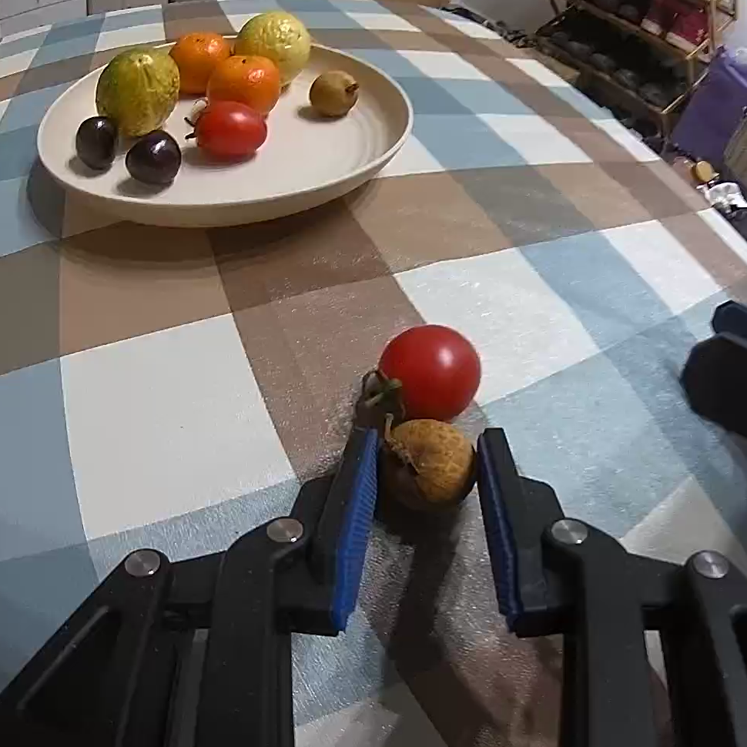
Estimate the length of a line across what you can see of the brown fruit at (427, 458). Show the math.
True size ≈ 2.4 cm
Endpoints: (424, 510), (431, 419)
Size in pixels = √((431 - 424)² + (510 - 419)²) = 91 px
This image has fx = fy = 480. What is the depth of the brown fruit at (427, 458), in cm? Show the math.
Distance from the camera = focal length · true size / size in pixels = 480 · 2.4 / 91 = 12.7 cm
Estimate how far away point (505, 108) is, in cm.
33.6
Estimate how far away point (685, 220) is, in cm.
30.1
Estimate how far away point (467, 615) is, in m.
0.111
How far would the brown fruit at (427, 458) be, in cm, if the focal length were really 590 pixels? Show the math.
Distance from the camera = focal length · true size / size in pixels = 590 · 2.4 / 91 = 15.6 cm
